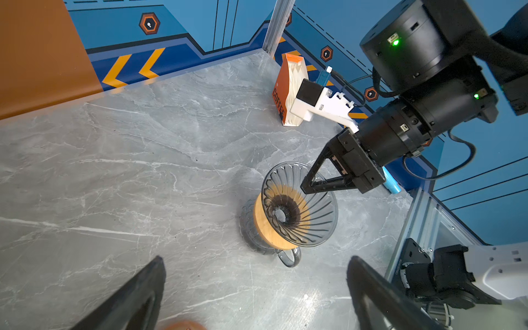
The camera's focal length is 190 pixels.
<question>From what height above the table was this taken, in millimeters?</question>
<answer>The camera is at 381 millimeters.</answer>
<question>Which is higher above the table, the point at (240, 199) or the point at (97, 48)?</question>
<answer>It's the point at (97, 48).</answer>
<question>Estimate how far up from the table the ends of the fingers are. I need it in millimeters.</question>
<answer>The drop is 279 millimeters.</answer>
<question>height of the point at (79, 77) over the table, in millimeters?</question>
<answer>Its height is 25 millimeters.</answer>
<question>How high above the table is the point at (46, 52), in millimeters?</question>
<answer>It's 83 millimeters up.</answer>
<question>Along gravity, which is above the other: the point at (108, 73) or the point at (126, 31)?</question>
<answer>It's the point at (126, 31).</answer>
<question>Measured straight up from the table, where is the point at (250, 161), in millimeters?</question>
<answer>It's 0 millimeters up.</answer>
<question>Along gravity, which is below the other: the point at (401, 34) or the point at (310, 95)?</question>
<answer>The point at (310, 95) is lower.</answer>
